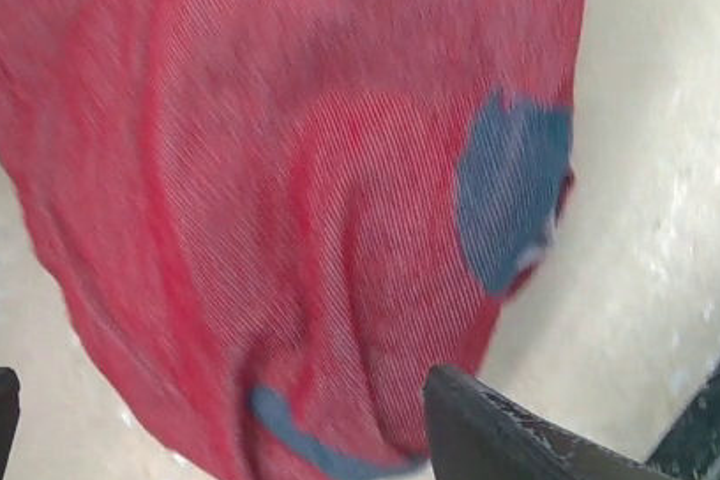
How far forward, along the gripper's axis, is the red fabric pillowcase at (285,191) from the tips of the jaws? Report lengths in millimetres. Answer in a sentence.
Counting only the direction the gripper points, the red fabric pillowcase at (285,191) is ahead of the jaw tips by 109 mm.
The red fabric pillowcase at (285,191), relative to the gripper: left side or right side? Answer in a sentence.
With the gripper as reference, the red fabric pillowcase at (285,191) sits to the right.
